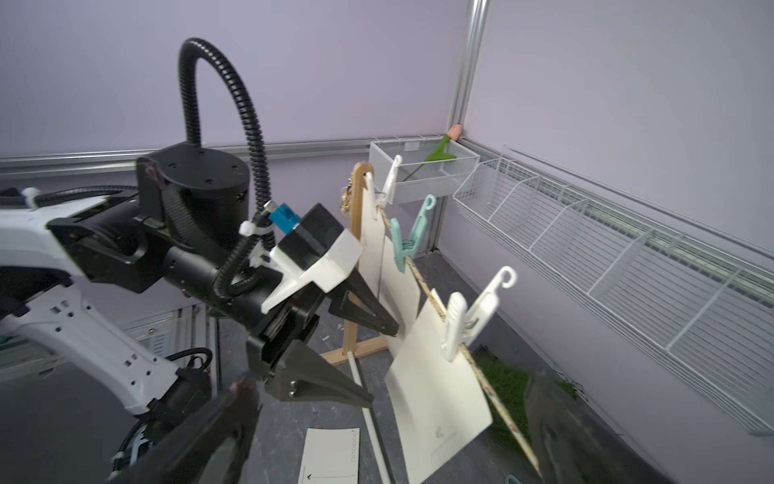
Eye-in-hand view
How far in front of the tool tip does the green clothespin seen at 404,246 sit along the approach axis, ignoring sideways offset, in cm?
Approximately 17.2cm
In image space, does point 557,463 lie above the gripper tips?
No
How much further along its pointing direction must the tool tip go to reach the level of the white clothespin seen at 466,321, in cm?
Approximately 8.0cm
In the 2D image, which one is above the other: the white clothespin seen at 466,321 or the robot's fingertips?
The white clothespin seen at 466,321
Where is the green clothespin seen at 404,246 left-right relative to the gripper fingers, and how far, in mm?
13mm right
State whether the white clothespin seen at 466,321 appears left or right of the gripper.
Right
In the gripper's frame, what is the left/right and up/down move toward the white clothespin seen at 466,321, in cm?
5.2cm right, then 4.5cm down
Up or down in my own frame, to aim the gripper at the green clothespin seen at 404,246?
Down
